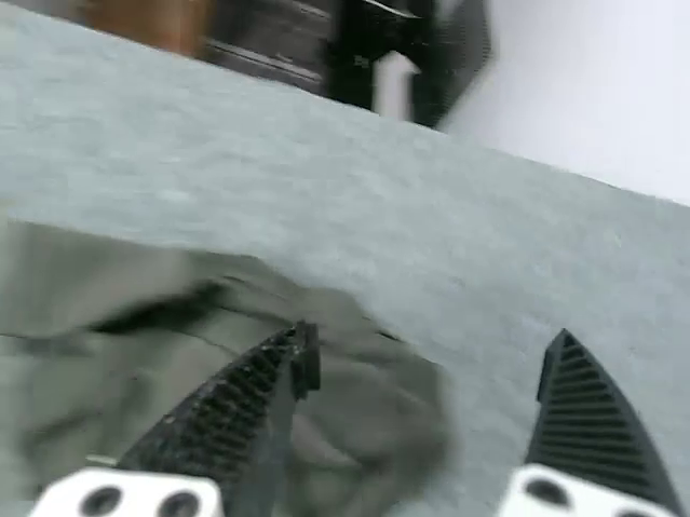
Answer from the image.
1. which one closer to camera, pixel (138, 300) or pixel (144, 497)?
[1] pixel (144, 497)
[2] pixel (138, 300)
1
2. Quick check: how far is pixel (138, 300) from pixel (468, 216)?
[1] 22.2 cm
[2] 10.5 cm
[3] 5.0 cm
1
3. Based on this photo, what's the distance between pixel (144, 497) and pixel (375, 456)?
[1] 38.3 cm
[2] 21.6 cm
2
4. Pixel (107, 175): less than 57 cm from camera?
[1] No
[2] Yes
2
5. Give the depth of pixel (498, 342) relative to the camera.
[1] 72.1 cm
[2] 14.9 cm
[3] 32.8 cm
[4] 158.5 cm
3
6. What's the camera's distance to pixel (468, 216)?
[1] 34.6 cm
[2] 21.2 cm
1
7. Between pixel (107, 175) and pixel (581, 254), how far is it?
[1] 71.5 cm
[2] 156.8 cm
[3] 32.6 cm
3
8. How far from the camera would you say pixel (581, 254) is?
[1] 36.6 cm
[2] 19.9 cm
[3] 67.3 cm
1
